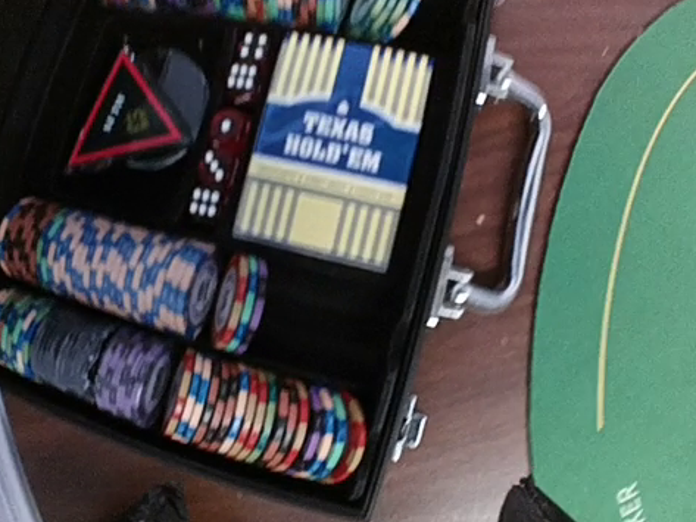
[request] The point at column 651, row 308 is how far from the point at column 240, row 121? [cm] Answer in JSON.
[reply] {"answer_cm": 21.0}
[request] Say the depth of the point at column 178, row 249. [cm] Answer in JSON.
[reply] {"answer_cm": 18.5}
[request] How far is the point at column 556, row 34 located from the point at column 40, row 128? [cm] Answer in JSON.
[reply] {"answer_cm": 25.7}
